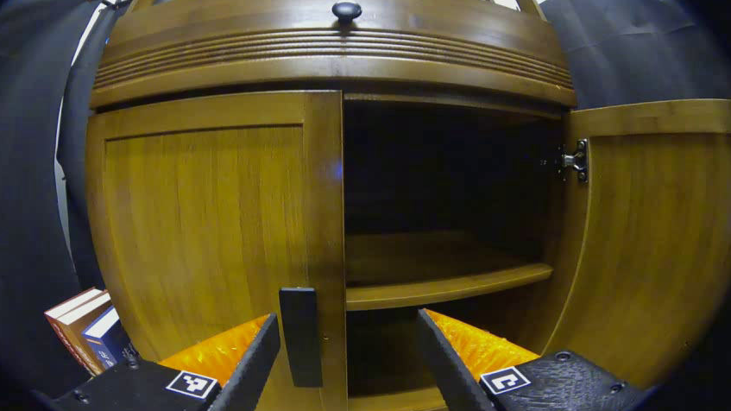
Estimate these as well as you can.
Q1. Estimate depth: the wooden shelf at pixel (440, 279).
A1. About 28.1cm.

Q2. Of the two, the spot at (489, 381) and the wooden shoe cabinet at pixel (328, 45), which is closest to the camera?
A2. The spot at (489, 381).

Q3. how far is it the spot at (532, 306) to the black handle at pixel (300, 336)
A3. About 30.7cm.

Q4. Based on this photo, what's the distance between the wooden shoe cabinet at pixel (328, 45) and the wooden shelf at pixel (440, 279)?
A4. About 28.4cm.

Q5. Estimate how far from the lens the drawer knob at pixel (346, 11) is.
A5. About 18.4cm.

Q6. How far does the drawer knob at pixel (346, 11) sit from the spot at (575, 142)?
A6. About 28.4cm.

